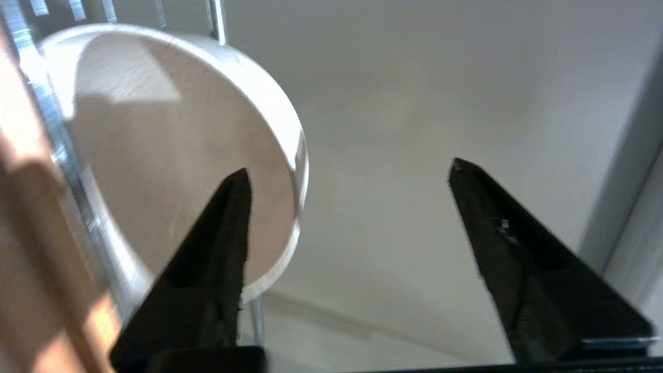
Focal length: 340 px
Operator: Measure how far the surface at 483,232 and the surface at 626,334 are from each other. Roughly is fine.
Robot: 40 millimetres
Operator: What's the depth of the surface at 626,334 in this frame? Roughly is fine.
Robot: 60 millimetres
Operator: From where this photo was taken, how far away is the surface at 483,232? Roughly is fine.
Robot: 96 millimetres
